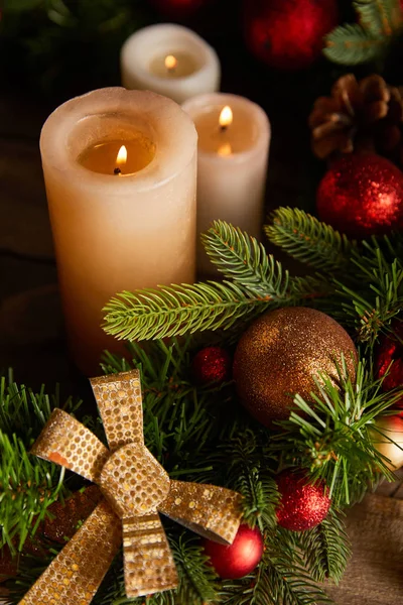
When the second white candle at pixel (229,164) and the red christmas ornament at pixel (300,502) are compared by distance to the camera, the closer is the red christmas ornament.
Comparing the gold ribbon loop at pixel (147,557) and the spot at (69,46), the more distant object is the spot at (69,46).
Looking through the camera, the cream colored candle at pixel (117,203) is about 22 in away.
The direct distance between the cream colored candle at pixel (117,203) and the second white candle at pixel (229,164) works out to 4 in.
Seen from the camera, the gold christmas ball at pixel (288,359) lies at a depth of 21 in.
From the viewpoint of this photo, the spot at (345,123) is 26 in away.
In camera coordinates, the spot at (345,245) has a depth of 24 in.
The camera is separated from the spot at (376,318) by 22 in.
